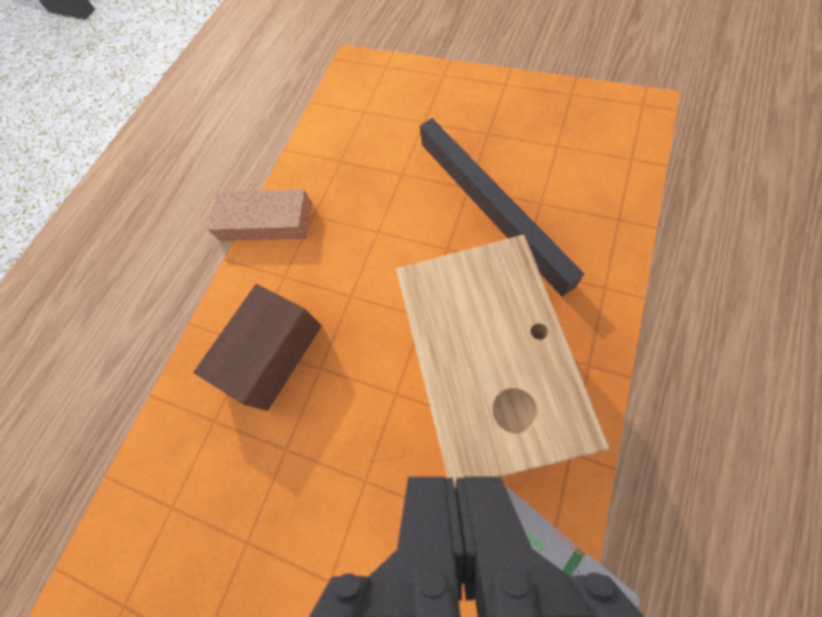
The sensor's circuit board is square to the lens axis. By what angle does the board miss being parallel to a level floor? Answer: 22°.
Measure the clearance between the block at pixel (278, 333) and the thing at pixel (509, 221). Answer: 14.0 cm.
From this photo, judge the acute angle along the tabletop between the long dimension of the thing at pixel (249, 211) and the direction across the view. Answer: 2°.
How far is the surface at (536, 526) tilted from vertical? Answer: 90°.
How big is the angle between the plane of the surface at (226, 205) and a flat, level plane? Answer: 0°.
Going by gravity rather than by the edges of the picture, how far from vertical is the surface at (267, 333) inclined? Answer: 90°.
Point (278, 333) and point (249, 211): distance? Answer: 11.0 cm.
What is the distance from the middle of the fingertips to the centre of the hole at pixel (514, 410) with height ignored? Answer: 4.0 cm.
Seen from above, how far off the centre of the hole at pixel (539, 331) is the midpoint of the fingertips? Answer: 7.8 cm.
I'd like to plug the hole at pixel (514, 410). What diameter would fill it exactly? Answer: 2.0 cm.
